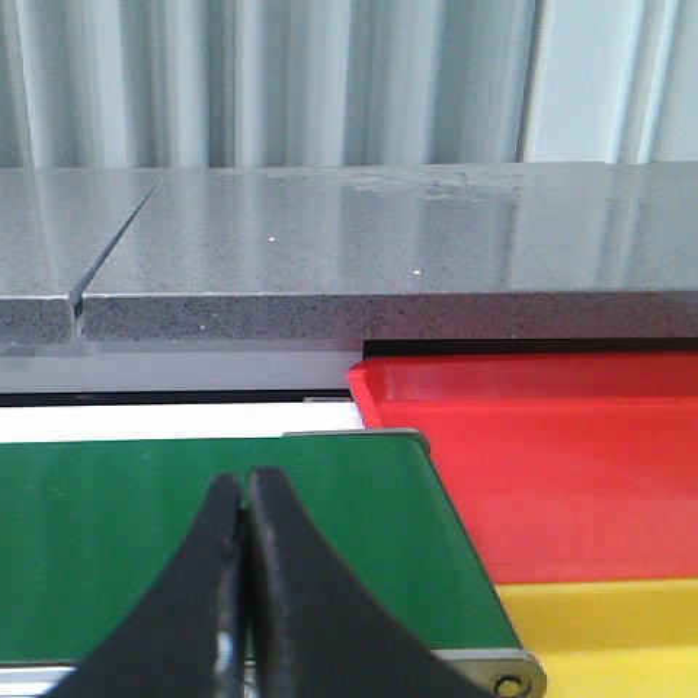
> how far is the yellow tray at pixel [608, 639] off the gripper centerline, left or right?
right by 164 millimetres
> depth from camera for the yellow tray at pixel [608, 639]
326 millimetres
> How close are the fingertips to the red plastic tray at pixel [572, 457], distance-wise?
426 millimetres
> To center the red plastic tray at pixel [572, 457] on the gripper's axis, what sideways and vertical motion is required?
right by 220 millimetres and down by 175 millimetres
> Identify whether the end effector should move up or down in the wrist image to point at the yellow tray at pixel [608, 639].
down
